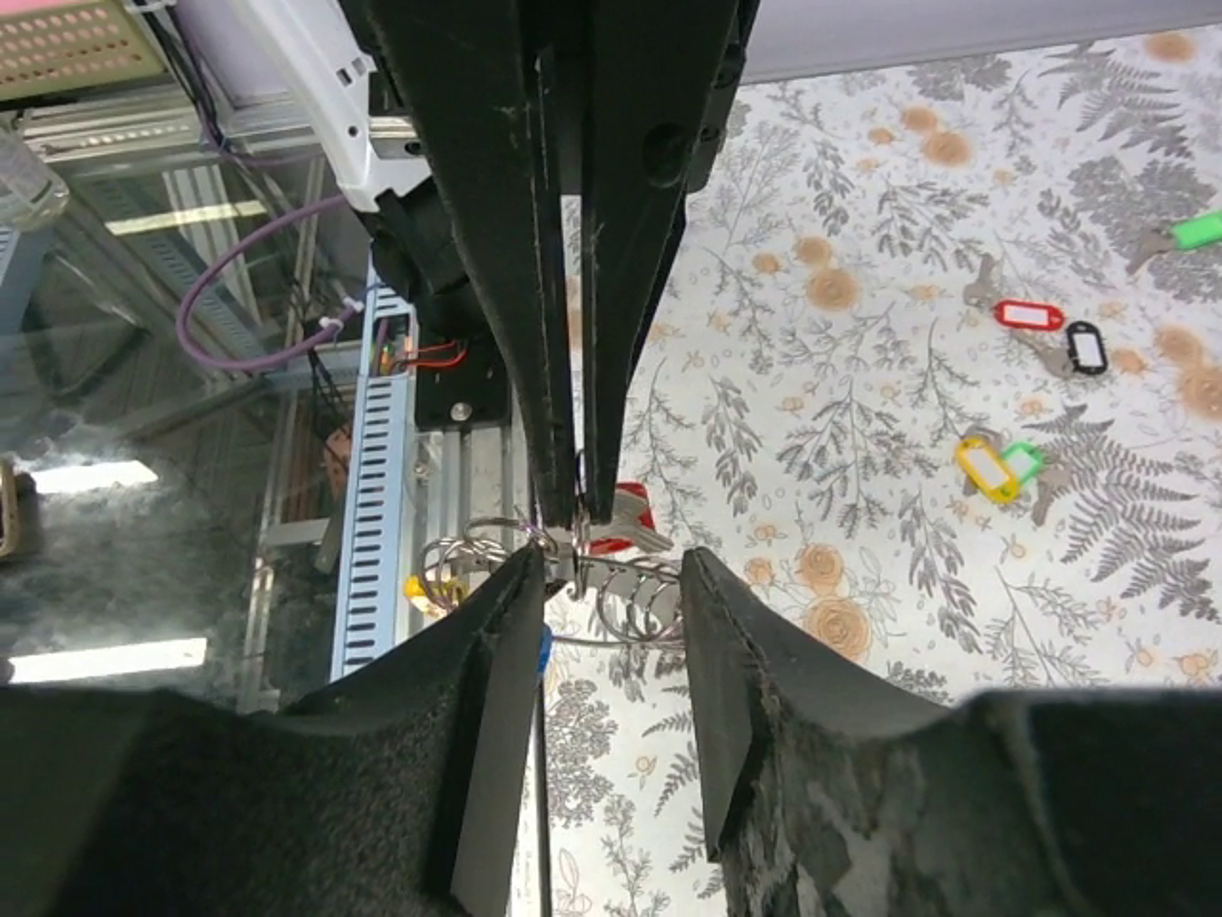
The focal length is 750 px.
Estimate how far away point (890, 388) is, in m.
0.53
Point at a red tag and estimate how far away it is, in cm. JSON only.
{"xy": [1033, 316], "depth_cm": 53.9}
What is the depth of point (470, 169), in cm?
11.5
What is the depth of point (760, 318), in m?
0.56
